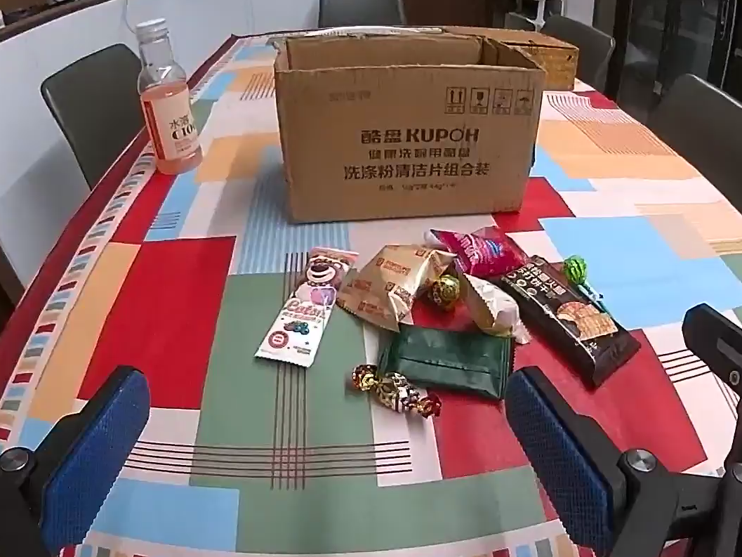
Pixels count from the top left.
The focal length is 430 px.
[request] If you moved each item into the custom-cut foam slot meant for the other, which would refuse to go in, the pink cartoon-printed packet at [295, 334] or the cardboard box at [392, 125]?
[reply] the cardboard box
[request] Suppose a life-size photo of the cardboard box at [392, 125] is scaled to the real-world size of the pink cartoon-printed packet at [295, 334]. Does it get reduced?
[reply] yes
